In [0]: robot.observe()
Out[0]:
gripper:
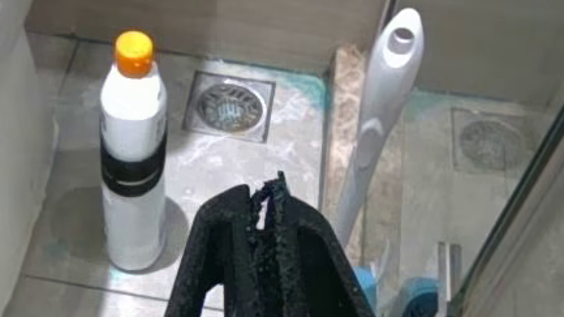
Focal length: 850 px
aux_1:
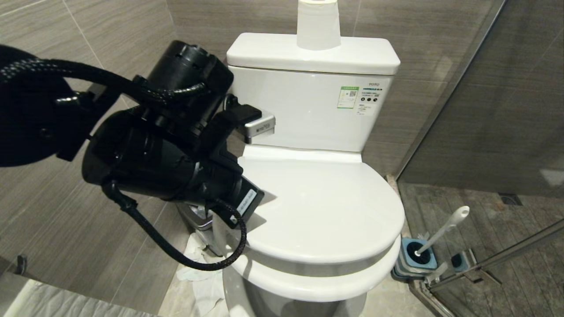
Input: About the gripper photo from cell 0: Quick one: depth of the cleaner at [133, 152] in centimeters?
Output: 73.9 centimeters.
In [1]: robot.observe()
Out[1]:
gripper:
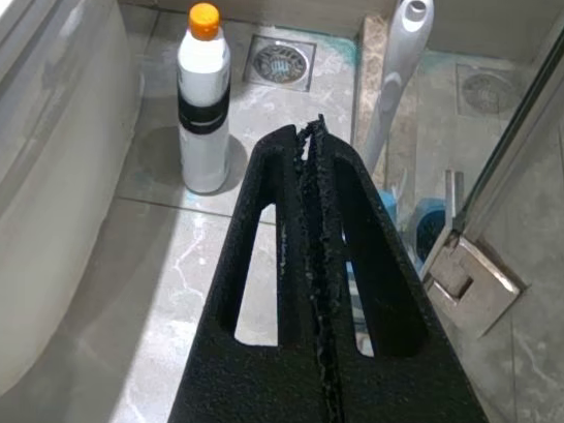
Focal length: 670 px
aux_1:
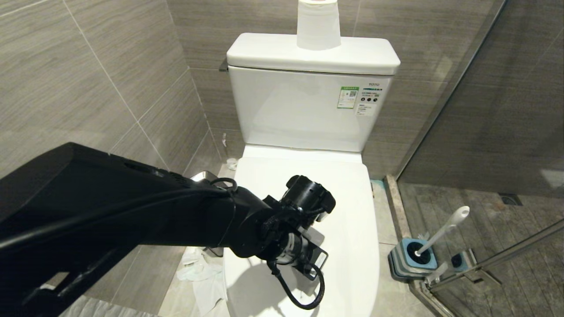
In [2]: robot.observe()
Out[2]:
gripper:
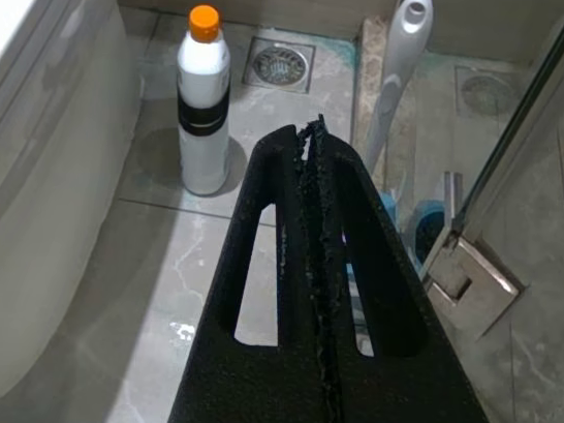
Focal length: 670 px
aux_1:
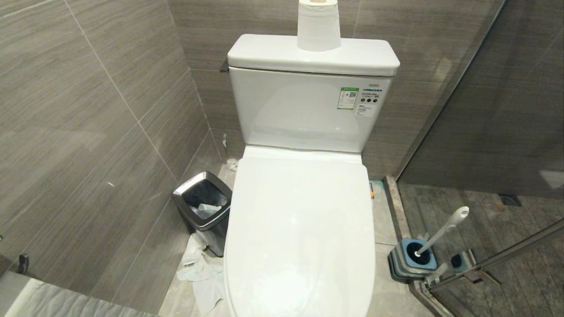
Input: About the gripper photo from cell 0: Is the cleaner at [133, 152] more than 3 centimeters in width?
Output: Yes.
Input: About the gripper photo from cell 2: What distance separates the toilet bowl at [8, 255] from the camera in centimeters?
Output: 66.2 centimeters.
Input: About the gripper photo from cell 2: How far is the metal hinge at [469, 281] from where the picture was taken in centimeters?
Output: 50.3 centimeters.
